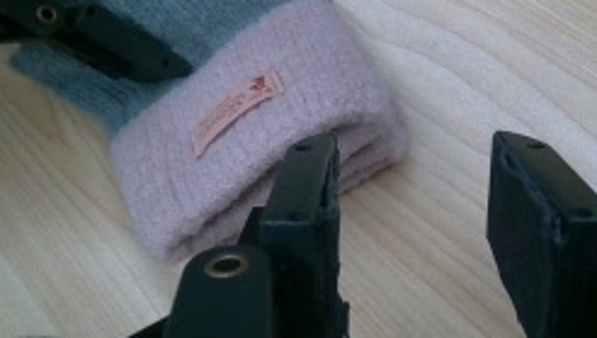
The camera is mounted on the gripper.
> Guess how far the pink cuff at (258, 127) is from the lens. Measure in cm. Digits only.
15.5
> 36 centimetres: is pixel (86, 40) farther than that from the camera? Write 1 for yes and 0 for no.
0
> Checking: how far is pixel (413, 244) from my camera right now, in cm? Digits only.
16.4
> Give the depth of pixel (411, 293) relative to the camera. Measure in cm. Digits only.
15.9
